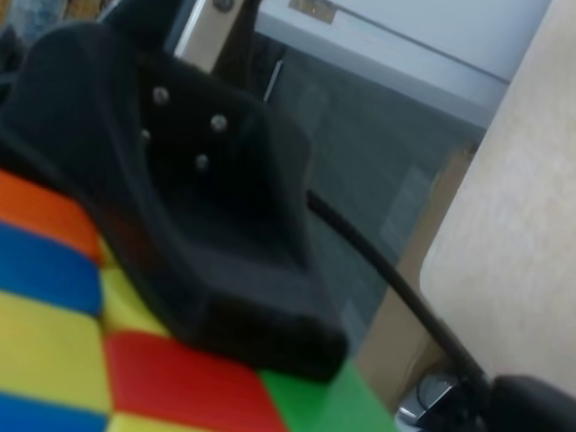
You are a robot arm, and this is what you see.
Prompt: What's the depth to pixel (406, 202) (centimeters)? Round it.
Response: 213 cm.

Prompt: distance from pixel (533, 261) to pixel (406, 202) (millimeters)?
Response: 1559 mm.

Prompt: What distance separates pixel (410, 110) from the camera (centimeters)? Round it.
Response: 228 cm.

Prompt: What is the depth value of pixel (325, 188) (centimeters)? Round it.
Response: 268 cm.

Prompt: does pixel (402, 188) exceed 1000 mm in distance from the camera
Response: Yes.

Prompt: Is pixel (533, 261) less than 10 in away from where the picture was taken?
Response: No.

